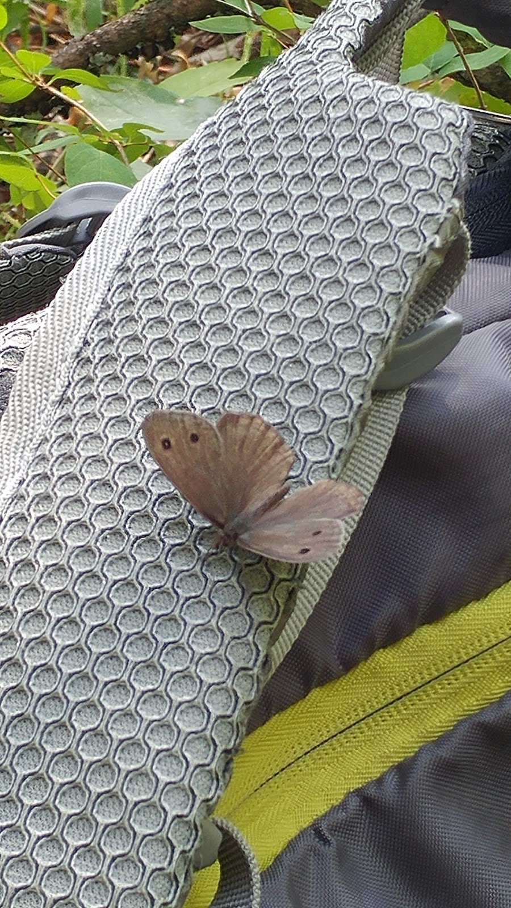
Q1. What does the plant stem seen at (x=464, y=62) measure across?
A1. 0.002 m

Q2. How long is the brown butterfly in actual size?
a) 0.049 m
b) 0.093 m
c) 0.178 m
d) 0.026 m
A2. a

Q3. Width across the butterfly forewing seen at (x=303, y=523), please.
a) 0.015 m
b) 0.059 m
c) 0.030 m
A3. a

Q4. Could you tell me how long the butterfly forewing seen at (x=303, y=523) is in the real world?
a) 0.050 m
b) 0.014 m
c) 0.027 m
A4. c

